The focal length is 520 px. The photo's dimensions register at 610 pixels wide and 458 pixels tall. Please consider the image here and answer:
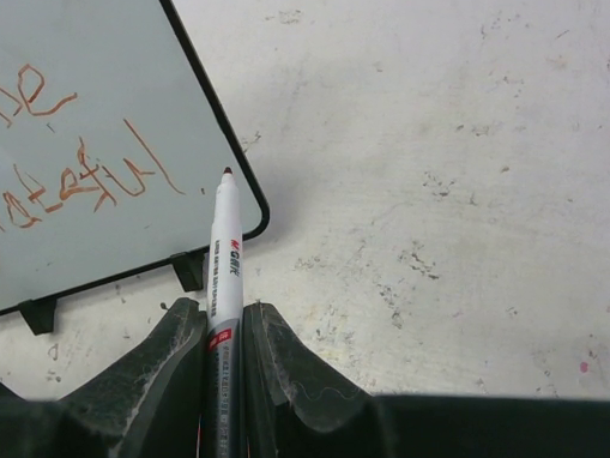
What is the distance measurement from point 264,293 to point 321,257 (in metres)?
0.048

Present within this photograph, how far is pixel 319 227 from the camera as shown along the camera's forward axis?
1.256 feet

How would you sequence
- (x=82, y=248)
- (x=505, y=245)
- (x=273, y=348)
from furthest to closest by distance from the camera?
(x=82, y=248)
(x=505, y=245)
(x=273, y=348)

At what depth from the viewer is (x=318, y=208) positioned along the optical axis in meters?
0.389

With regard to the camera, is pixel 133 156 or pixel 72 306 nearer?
pixel 133 156

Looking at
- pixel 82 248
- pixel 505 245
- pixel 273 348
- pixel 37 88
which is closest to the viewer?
pixel 273 348

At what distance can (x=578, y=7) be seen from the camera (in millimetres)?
399

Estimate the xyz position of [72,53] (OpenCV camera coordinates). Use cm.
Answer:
(-13.6, -10.3, 29.3)

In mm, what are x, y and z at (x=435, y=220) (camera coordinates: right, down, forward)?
(85, -6, 359)

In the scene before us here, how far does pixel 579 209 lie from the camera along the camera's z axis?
0.336 meters

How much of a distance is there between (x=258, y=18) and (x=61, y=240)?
0.928 ft

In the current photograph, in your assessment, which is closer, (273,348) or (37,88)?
(273,348)

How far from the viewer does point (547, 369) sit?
30.2cm

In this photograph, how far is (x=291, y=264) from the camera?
376 mm

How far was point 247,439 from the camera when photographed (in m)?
0.100

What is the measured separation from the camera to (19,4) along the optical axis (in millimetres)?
276

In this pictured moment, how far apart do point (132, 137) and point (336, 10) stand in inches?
9.60

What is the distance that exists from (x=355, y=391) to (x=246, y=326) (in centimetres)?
4.1

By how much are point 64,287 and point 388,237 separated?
0.253 meters

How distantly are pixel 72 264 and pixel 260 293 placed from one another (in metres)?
0.148

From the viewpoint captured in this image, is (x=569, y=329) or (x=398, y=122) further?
(x=398, y=122)

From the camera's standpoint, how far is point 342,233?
375 mm

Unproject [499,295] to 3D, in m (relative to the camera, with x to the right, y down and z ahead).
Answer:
(0.114, 0.040, 0.327)
